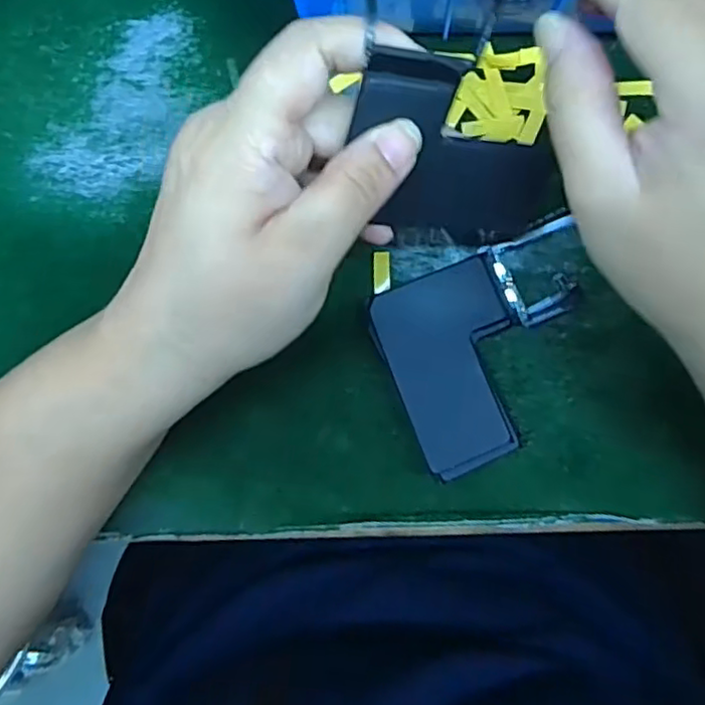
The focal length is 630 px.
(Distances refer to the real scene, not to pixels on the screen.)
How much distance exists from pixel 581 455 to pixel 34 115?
29.0cm

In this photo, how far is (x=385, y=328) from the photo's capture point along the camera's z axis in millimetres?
268

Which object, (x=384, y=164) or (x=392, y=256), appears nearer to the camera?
(x=384, y=164)

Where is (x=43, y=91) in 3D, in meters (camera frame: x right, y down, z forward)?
(-0.144, -0.125, 0.288)

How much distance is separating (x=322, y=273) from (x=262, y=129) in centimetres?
4.3

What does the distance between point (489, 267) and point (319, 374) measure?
0.087 metres

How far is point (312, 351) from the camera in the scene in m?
0.283

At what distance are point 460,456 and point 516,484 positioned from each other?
3.0 cm

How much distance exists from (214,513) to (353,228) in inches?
6.21

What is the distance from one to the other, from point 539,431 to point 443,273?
0.080 m

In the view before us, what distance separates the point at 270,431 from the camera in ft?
0.941

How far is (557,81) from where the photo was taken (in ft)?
0.547

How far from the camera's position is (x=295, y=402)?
0.285 metres

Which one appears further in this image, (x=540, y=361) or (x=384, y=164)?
(x=540, y=361)

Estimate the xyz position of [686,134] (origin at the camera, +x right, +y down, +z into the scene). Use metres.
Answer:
(0.080, -0.053, 0.140)

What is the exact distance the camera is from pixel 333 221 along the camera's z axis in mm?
174

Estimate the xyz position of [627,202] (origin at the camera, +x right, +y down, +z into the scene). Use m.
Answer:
(0.073, -0.040, 0.158)

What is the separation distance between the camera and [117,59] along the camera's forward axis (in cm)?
28.7

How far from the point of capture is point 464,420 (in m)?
0.269

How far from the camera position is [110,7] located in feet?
0.951

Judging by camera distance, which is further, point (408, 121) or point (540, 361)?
point (540, 361)
